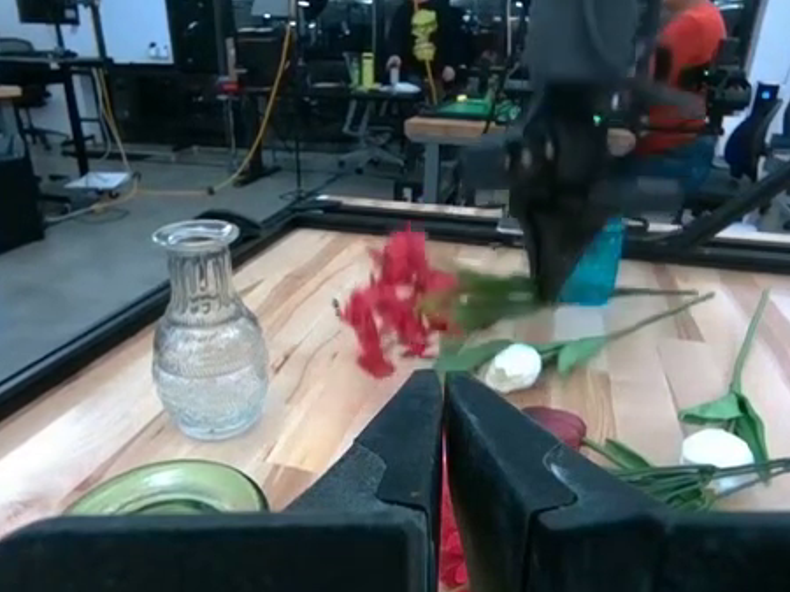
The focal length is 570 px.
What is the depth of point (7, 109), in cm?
338.8
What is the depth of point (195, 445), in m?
0.37
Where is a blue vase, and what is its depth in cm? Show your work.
Location: (587, 288)
Endpoints: (578, 304), (624, 233)
Span in the image = sqrt((624 - 578)^2 + (304 - 233)^2) = 85 px
Actual span ≈ 8.2 cm
Depth = focal length * actual span / span in the image = 570 * 8.2 / 85 = 55.0 cm
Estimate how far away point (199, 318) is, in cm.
34.1
